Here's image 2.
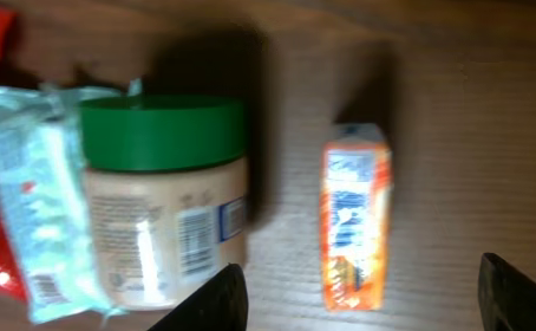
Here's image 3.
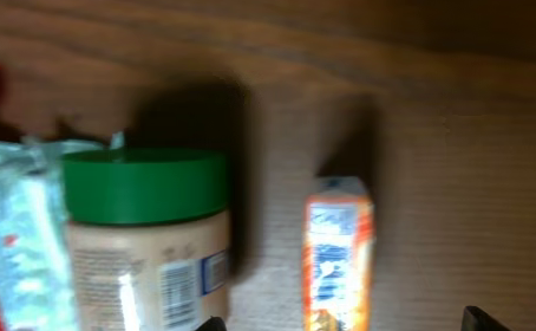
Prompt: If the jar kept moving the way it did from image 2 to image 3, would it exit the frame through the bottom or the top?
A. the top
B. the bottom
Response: B

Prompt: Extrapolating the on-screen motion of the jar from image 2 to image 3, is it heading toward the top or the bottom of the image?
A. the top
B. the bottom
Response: B

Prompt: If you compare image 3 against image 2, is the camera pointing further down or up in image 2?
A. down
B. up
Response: A

